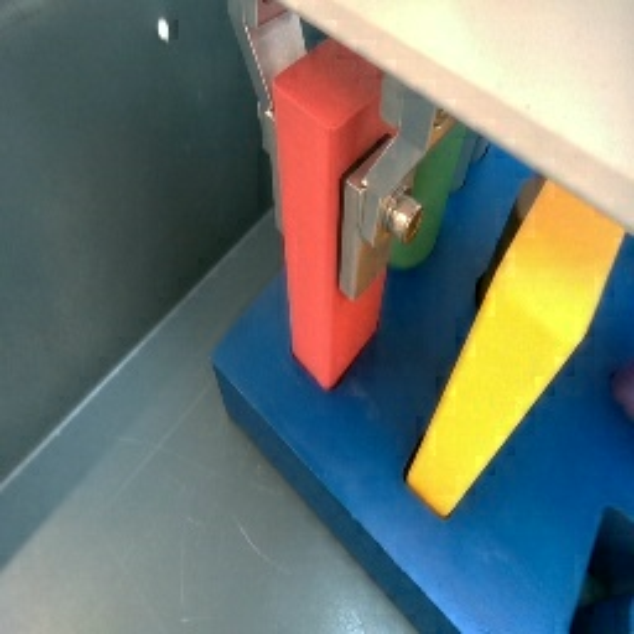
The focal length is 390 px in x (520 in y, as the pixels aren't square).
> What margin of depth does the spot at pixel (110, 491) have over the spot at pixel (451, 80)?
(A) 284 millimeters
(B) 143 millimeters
(B)
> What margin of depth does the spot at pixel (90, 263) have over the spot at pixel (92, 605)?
31 millimeters
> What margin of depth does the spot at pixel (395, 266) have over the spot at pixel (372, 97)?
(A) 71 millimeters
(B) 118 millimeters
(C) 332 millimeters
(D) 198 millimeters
(B)
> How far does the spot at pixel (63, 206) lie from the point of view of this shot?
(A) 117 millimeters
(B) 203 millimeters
(B)
